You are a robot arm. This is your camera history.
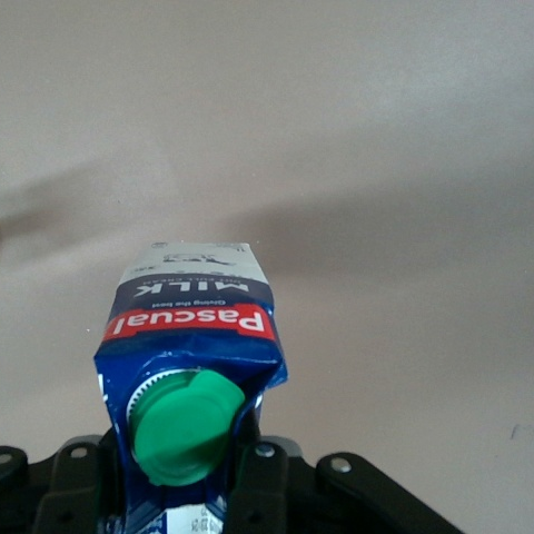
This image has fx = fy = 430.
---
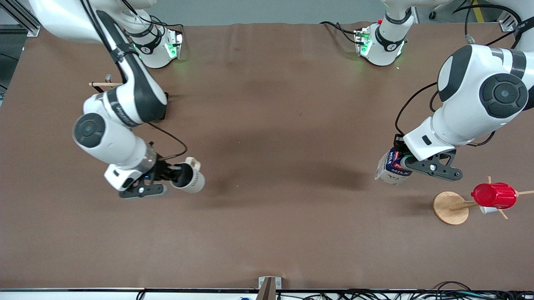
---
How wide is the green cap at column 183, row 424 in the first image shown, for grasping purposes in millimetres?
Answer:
Approx. 28 millimetres.
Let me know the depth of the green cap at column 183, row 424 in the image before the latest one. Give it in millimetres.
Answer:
Approx. 116 millimetres.
